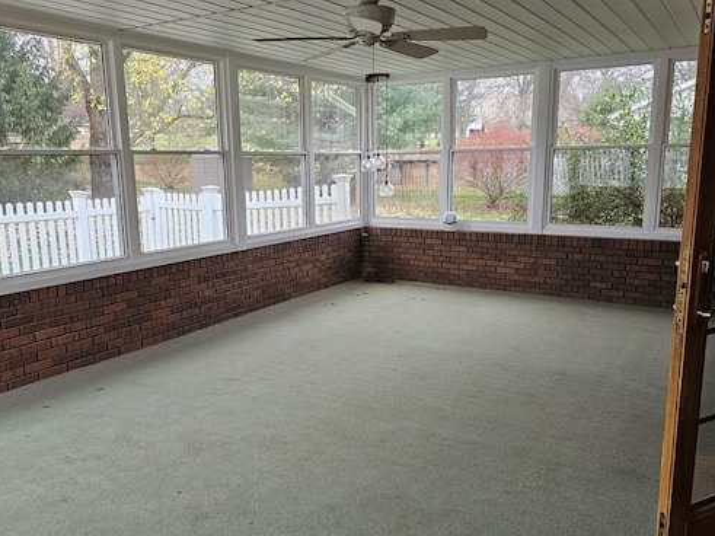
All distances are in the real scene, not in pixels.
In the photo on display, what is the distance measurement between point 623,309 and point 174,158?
474 centimetres

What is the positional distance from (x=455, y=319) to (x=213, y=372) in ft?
8.30

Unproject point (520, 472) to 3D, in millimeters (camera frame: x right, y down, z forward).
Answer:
(809, 1017, 2967)

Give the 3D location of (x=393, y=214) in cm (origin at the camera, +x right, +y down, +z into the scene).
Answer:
(48, -70, 798)

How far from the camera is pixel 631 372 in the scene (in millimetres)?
4377

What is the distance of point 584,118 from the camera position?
21.6ft

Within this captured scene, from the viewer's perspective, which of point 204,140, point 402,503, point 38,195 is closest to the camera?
point 402,503

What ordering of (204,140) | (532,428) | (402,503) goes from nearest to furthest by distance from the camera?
(402,503), (532,428), (204,140)

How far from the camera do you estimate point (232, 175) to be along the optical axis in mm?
5834

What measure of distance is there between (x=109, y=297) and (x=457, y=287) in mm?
4191

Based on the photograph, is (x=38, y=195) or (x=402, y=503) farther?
(x=38, y=195)

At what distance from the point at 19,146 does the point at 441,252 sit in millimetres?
4873

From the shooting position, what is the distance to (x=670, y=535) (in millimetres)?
2215

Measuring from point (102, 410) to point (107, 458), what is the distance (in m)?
0.70

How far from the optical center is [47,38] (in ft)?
14.1

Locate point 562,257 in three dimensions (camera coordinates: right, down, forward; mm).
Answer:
(2326, -121, 6836)

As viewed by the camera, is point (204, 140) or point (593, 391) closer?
point (593, 391)

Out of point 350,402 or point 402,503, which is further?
point 350,402

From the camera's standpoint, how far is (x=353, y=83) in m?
7.52

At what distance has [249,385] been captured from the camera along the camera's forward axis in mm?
4134

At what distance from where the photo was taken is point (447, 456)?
10.3 ft

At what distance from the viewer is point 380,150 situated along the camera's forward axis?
789 cm

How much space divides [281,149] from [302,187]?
571mm
